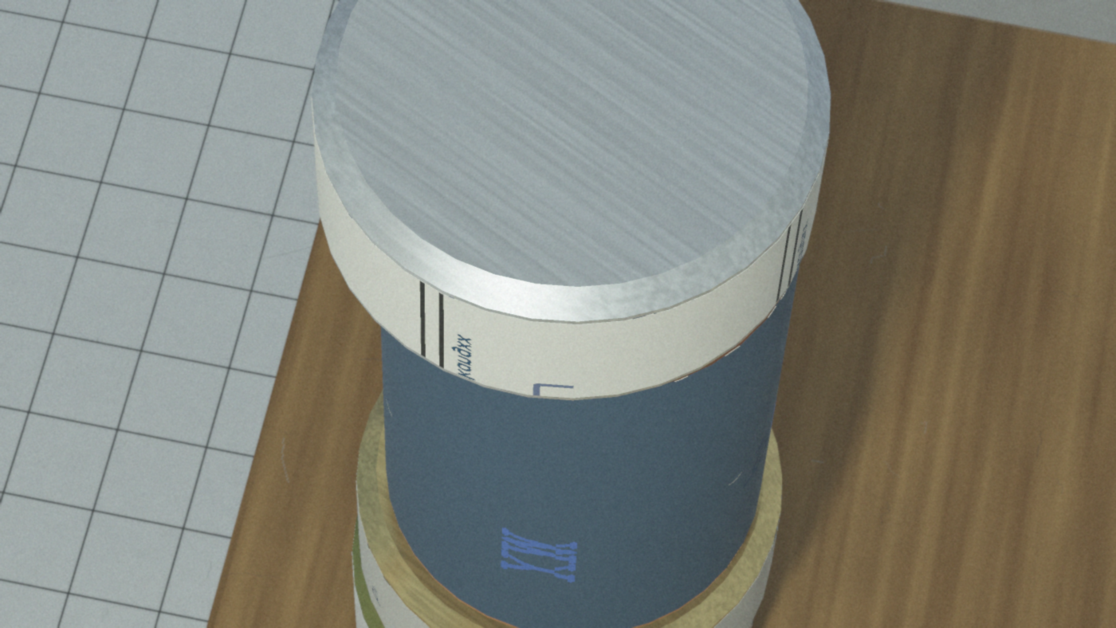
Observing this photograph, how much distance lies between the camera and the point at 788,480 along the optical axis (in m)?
0.79

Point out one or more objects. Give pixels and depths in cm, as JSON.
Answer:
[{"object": "can", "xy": [569, 179], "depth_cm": 57.2}]

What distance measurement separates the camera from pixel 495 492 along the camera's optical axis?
0.64m

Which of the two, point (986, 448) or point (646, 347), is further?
point (986, 448)

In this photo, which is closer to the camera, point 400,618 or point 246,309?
point 400,618

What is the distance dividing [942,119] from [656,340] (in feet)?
0.90

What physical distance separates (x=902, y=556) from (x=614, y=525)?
0.15 m

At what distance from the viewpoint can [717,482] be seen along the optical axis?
2.128ft

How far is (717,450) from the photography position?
0.64 m

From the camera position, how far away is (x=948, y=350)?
2.638 feet

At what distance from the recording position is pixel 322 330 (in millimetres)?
802

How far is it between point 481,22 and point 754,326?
2.67 inches

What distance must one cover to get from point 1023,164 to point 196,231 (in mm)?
831

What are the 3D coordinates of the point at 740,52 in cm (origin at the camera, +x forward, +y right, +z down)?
(58.5, 3.0, -4.3)

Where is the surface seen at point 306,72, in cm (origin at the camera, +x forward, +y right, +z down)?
(165.7, -11.7, -11.2)

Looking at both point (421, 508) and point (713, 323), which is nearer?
point (713, 323)

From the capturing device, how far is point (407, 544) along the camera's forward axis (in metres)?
0.70

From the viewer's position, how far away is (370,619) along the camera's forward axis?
2.407ft
